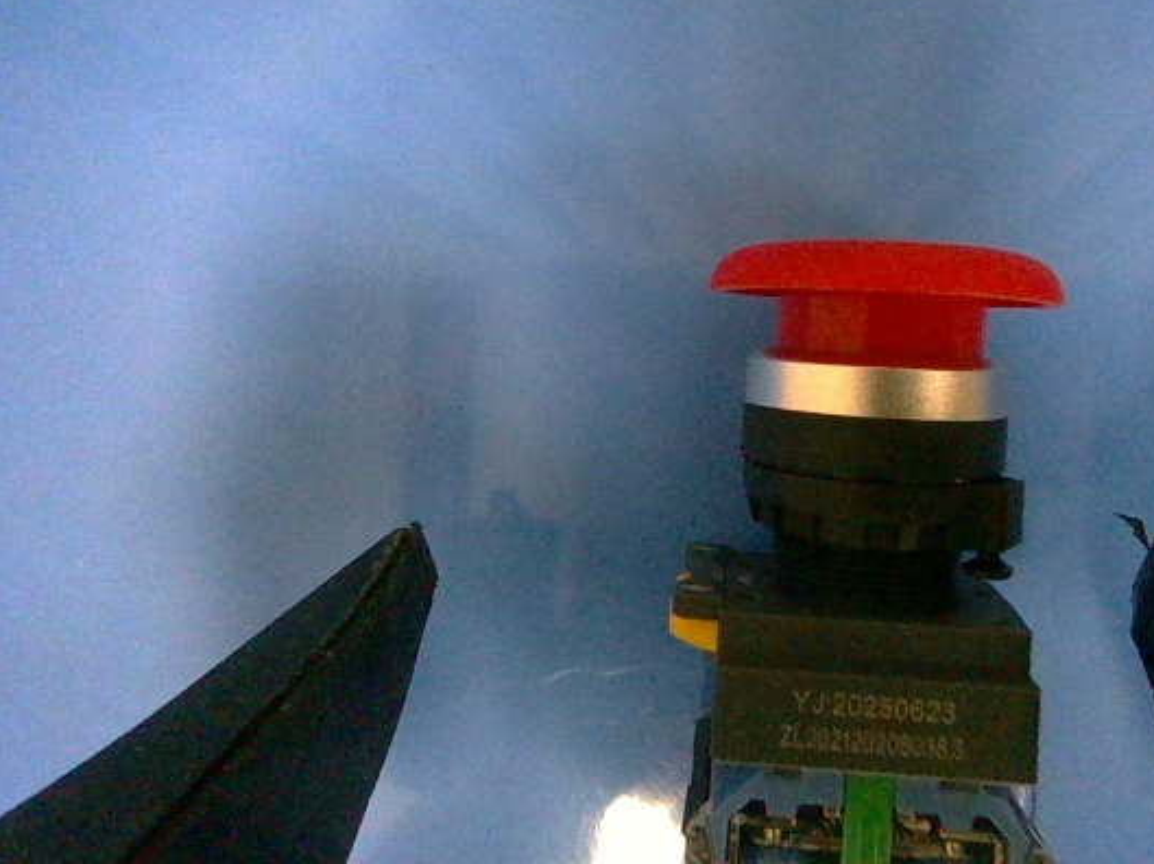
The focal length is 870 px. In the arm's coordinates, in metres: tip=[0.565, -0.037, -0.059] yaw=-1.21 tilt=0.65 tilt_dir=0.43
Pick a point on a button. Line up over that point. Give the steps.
Button: pixel (880, 559)
Going straight down, the gripper lands at: (769, 536)
Offset right in the picture ≈ 0.010 m
Offset up in the picture ≈ -0.001 m
Picture right, in the arm's axes = (cos(yaw), sin(yaw)) = (cos(-1.21), sin(-1.21)) = (0.353, -0.936)
Picture up, in the arm's axes = (-sin(yaw), cos(yaw)) = (0.936, 0.353)
Move = offset right × picture right + offset up × picture up = 0.010 × (0.353, -0.936) + (-0.001) × (0.936, 0.353) = (0.003, -0.010) m
Target = tip + move = (0.565, -0.037) + (0.003, -0.010) = (0.568, -0.047) m
Distance to move = √(0.003² + (-0.010)²) = 0.010 m
Lined up before moving (within 0.02 m)? 0.010 < 0.02, so yes
